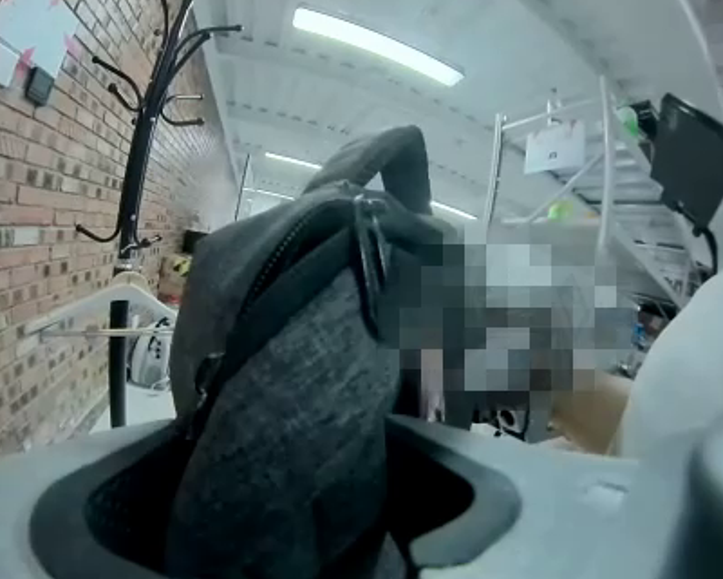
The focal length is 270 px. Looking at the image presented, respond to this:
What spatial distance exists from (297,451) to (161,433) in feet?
0.154

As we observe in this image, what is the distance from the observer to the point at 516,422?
0.764ft

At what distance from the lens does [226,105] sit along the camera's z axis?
9.570 feet

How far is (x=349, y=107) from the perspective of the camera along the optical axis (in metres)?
3.105

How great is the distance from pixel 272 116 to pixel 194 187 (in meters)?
1.965

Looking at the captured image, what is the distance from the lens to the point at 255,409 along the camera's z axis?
75 mm

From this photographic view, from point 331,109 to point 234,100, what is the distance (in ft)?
4.419

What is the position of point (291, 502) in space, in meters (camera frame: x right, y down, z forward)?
(-0.018, 0.069, 0.073)

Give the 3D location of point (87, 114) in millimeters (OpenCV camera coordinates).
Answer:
(-880, -628, 529)

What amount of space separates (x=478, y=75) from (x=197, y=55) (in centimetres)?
233.9

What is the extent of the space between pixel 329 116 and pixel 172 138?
8.360 feet

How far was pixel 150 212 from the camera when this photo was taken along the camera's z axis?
132.8 centimetres

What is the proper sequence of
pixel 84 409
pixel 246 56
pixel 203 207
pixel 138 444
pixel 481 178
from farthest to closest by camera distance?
1. pixel 481 178
2. pixel 203 207
3. pixel 246 56
4. pixel 84 409
5. pixel 138 444

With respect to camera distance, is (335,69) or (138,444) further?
(335,69)

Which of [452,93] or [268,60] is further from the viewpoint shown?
[452,93]

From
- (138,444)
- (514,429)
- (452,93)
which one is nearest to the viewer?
(138,444)

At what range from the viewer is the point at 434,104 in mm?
2701

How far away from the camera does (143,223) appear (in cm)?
126.3

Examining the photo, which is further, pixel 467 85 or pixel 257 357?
pixel 467 85

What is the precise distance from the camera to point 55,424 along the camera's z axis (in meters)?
0.565

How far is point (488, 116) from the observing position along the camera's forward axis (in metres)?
2.778

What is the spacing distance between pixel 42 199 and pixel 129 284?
48.0 centimetres

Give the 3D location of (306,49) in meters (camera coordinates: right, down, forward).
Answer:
(-0.362, -2.201, 2.009)
